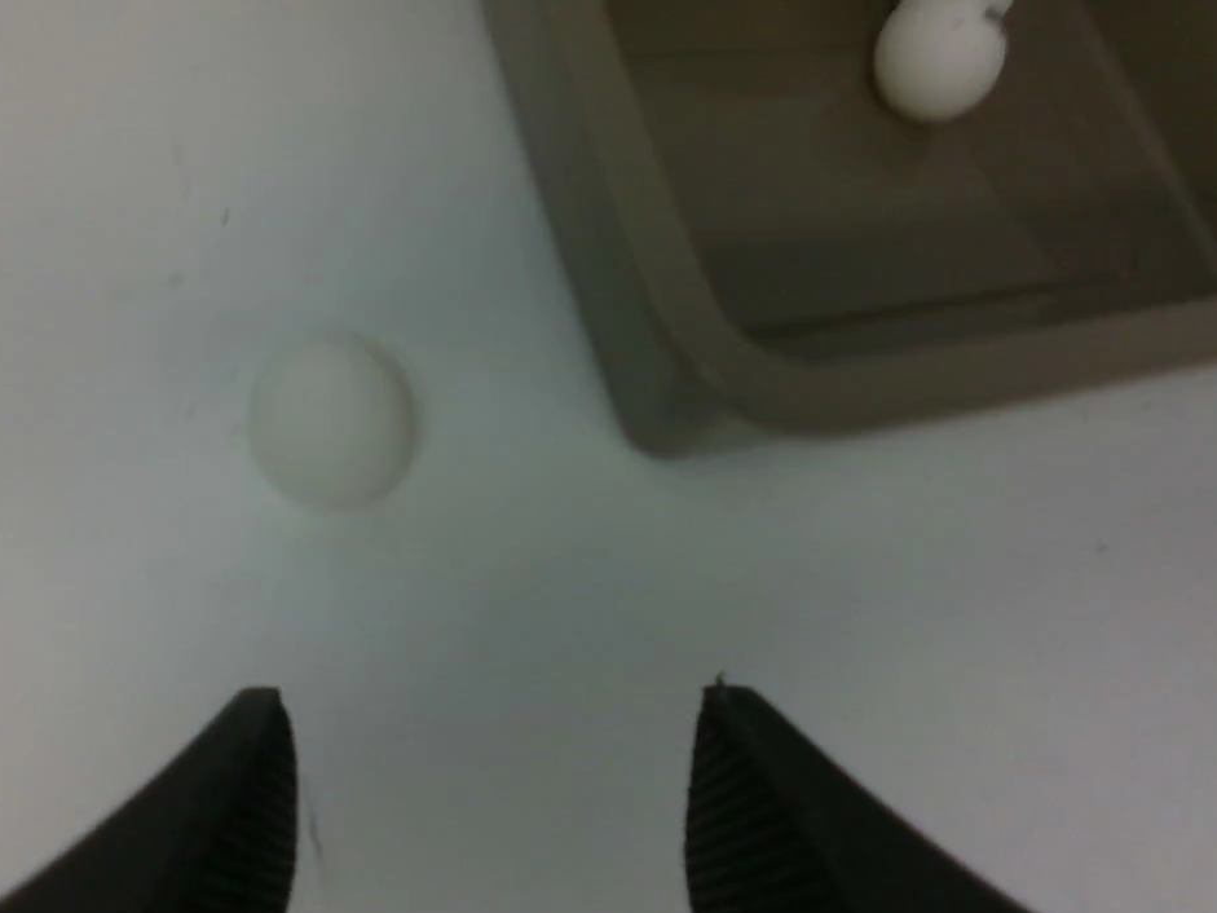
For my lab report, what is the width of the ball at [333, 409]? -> 0.044 m
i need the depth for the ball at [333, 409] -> 0.313 m
